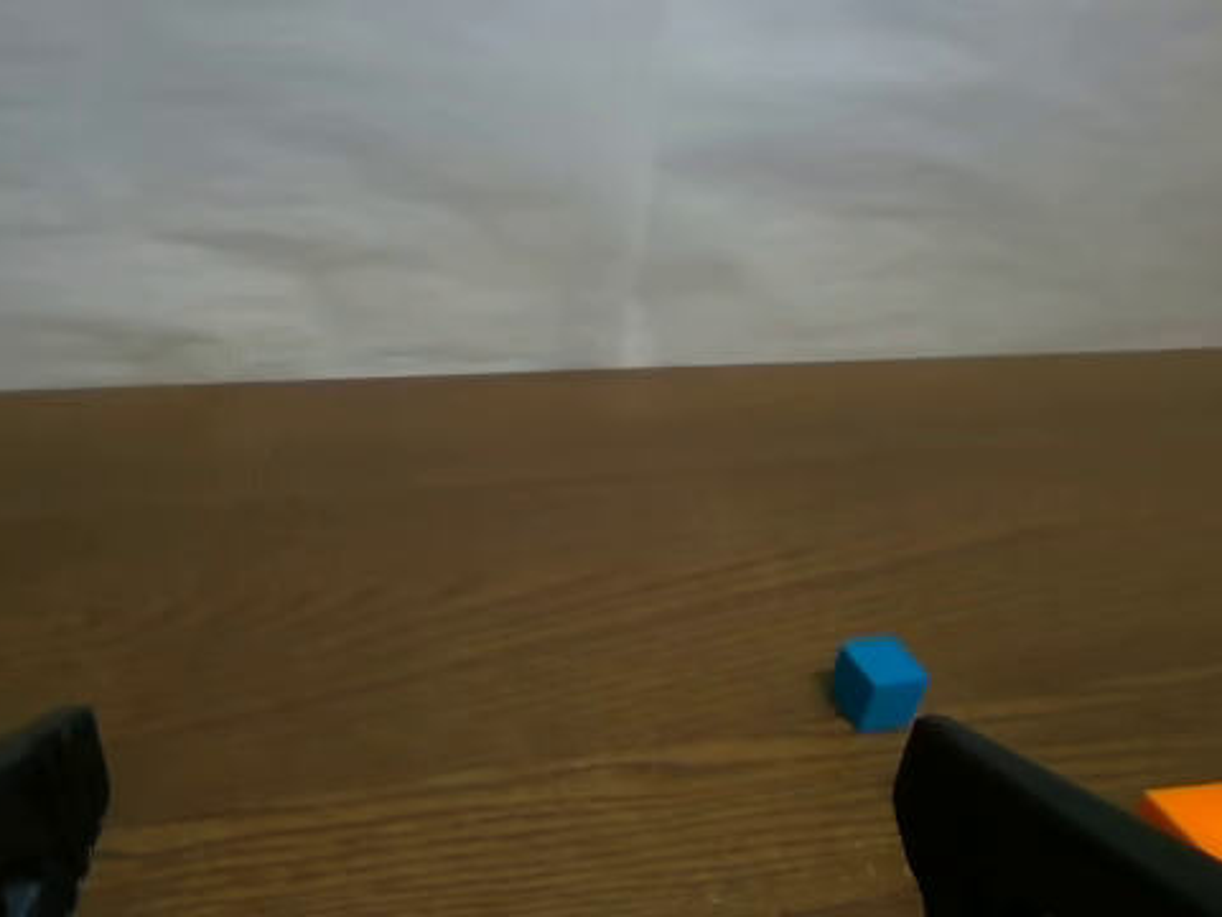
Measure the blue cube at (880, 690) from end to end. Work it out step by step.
True size ≈ 3.9 cm
Opposite edges: (880, 638), (880, 732)
Size in pixels = 732 - 638 = 94 px
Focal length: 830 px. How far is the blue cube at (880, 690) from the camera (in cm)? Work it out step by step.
Distance = focal length * true size / size in pixels = 830 * 3.9 / 94 = 34.4 cm
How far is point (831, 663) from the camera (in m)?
0.381
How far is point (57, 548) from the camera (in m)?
0.432
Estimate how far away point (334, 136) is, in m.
0.559
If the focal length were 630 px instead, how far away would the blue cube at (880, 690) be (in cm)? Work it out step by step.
Distance = focal length * true size / size in pixels = 630 * 3.9 / 94 = 26.1 cm
